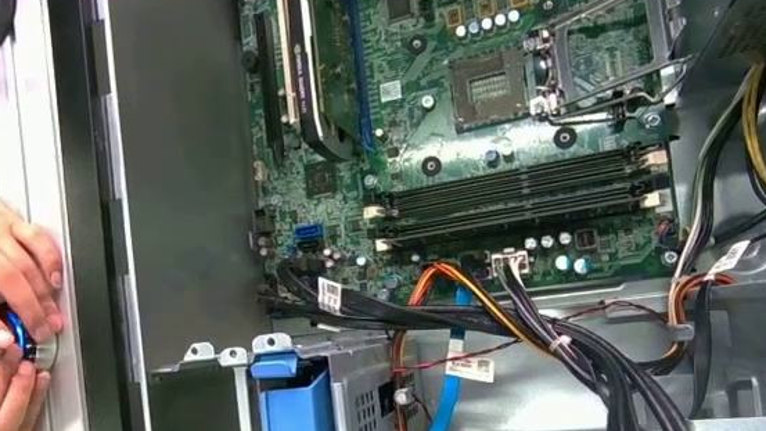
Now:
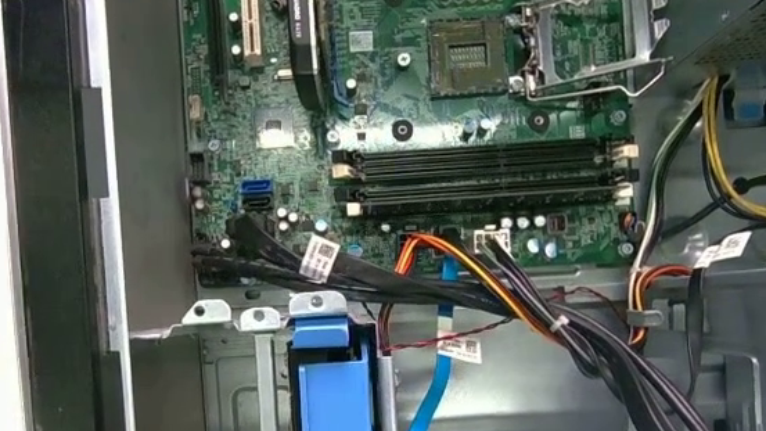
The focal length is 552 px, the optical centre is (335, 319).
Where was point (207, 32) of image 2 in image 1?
[263, 108]
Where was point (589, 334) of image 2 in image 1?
[591, 352]
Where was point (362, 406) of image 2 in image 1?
[309, 424]
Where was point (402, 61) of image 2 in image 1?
[426, 103]
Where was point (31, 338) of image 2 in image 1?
[85, 375]
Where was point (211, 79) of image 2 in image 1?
[269, 145]
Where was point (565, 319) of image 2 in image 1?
[567, 338]
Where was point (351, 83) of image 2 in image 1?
[378, 132]
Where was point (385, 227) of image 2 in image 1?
[415, 258]
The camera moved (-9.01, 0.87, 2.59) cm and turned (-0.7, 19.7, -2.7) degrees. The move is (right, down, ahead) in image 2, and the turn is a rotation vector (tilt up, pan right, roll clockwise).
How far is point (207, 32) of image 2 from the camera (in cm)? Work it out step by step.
Match in image 1: (263, 108)
Lens distortion: small
Corrected for the turn = (263, 108) rotated by (0.7, -19.7, 2.7) degrees = (63, 68)
Parallax in x = 63 - 207 = -144 px
Pixels from centre = 63 - 335 = -272 px
Depth = (focal length * move right - pixels from centre * move ahead) / parallax = (552 * (-9.01) - (-272) * 2.59) / (-144) = (-4973.52 - (-704.48)) / (-144) = -4269.04 / (-144) = 29.6 cm
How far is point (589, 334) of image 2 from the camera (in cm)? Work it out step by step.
Match in image 1: (591, 352)
Lens distortion: small
Corrected for the turn = (591, 352) rotated by (0.7, -19.7, 2.7) degrees = (384, 349)
Parallax in x = 384 - 589 = -205 px
Pixels from centre = 384 - 335 = 49 px
Depth = (focal length * move right - pixels from centre * move ahead) / parallax = (552 * (-9.01) - 49 * 2.59) / (-205) = (-4973.52 - 126.91) / (-205) = -5100.43 / (-205) = 24.9 cm
